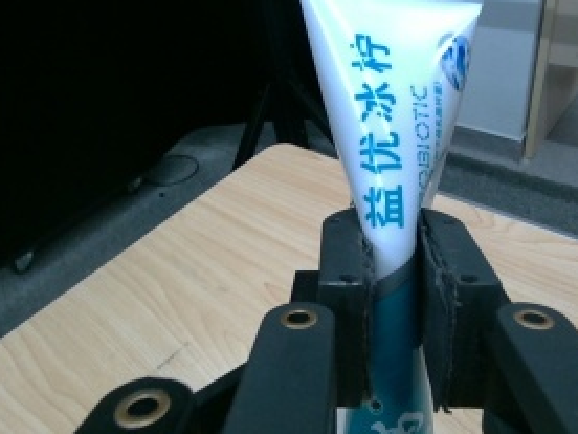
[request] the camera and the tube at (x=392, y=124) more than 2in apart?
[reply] yes
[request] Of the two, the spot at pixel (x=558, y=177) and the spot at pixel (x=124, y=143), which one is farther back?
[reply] the spot at pixel (x=124, y=143)
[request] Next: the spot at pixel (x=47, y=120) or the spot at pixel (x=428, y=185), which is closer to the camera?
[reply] the spot at pixel (x=428, y=185)
